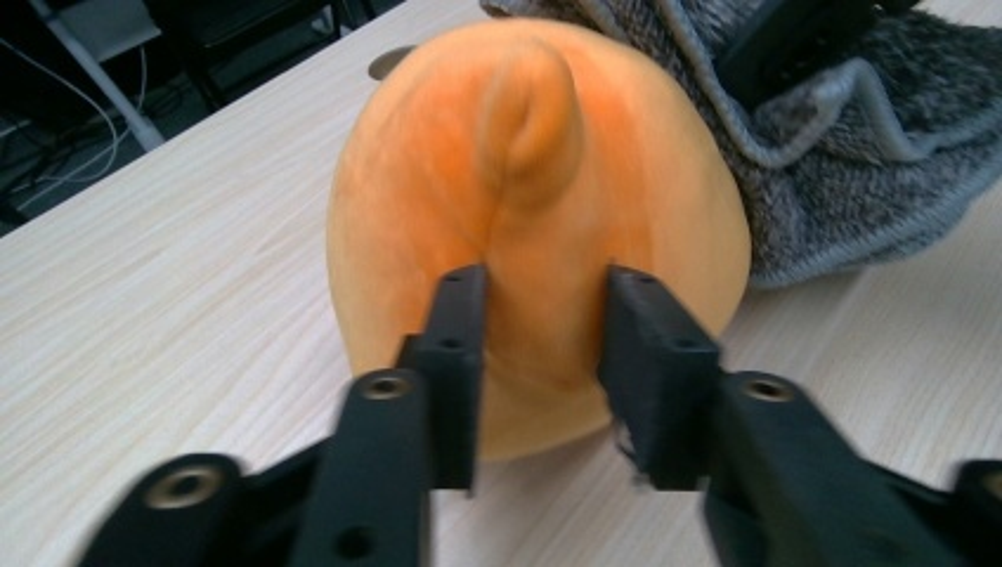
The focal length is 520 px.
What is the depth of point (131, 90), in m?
1.61
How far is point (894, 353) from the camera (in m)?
0.18
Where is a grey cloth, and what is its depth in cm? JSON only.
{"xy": [863, 157], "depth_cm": 14.2}
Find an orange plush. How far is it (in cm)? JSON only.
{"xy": [530, 166], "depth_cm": 9.5}
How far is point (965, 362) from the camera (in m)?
0.18
